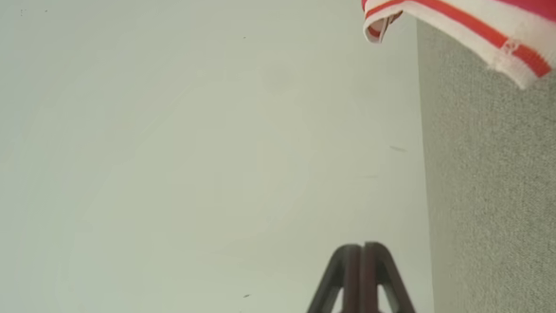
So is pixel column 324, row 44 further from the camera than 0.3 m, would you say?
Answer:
Yes
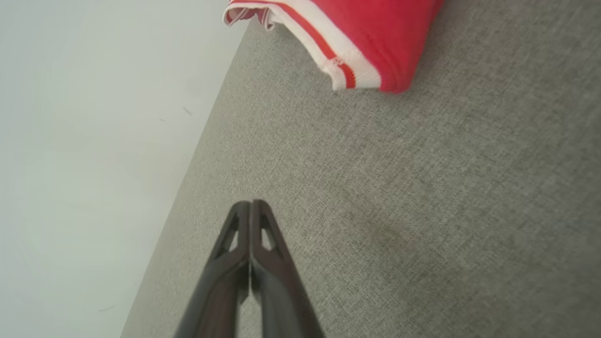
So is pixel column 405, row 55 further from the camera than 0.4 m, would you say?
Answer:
No
